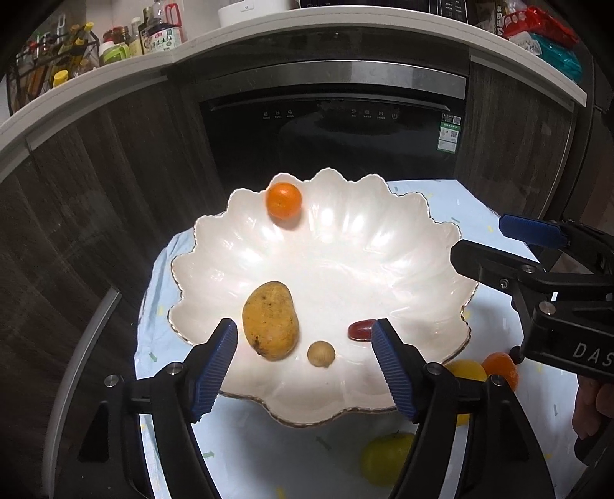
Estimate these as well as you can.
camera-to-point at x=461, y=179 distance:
42.1cm
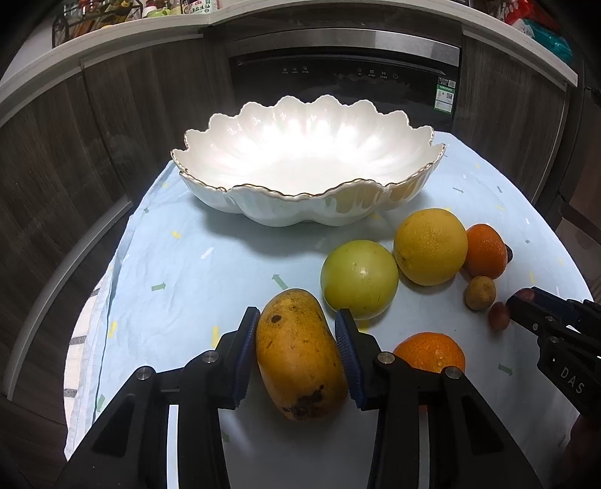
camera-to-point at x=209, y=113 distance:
53.0cm
